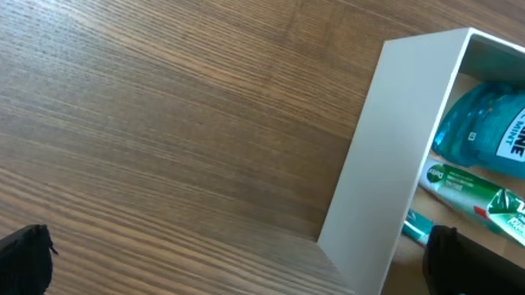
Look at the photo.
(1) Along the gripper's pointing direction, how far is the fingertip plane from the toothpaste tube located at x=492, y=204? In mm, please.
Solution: 130 millimetres or so.
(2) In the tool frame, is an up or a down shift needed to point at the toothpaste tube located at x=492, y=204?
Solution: It's down in the gripper's frame.
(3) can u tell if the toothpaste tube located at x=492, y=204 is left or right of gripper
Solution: Should be right.
